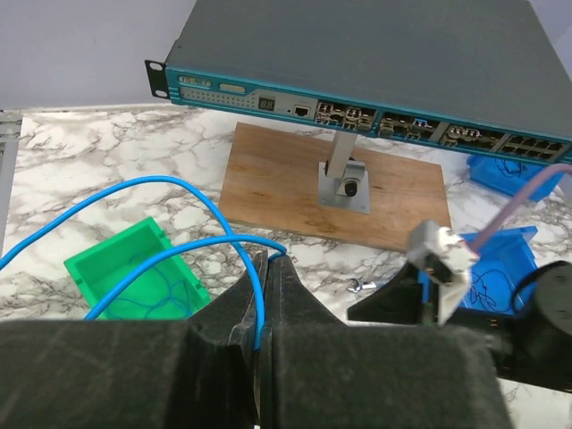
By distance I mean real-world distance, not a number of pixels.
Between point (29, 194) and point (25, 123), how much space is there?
0.154 meters

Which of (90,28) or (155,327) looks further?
(90,28)

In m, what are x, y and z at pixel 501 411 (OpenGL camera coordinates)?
(0.018, -0.017, -0.030)

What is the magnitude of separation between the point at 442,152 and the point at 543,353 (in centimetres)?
61.5

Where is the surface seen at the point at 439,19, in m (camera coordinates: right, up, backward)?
(0.190, 0.251, -0.435)

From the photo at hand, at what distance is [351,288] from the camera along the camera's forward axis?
0.577 meters

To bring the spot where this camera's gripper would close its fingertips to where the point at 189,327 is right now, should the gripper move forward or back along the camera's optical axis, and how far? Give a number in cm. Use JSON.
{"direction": "back", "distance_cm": 11.4}

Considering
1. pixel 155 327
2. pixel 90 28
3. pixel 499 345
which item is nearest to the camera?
pixel 155 327

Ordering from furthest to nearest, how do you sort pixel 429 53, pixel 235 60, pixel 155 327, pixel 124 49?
1. pixel 124 49
2. pixel 429 53
3. pixel 235 60
4. pixel 155 327

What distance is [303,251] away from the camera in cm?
59.4

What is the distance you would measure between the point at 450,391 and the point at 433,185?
745mm

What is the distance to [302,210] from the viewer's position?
0.619 m

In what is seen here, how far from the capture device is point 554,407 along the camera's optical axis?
54.5 centimetres

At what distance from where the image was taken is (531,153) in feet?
1.213

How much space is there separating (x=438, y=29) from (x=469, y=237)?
30.8 centimetres

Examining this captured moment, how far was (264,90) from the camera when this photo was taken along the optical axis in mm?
339

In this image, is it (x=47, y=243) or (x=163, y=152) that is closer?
(x=47, y=243)

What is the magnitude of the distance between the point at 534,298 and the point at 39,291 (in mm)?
572

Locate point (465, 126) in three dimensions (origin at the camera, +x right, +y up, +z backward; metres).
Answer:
(0.177, 0.092, -0.347)

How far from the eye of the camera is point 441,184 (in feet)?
2.367

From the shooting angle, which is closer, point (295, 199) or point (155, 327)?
point (155, 327)

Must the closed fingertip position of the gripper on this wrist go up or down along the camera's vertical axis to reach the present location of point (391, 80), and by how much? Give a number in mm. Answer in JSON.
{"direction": "up", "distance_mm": 160}

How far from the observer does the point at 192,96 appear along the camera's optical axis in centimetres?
35.3

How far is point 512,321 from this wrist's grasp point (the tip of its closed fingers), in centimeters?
24.8

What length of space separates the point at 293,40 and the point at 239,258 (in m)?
0.330

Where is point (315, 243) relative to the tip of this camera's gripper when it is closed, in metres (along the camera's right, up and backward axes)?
(0.054, -0.024, -0.457)

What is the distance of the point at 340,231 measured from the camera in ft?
2.016
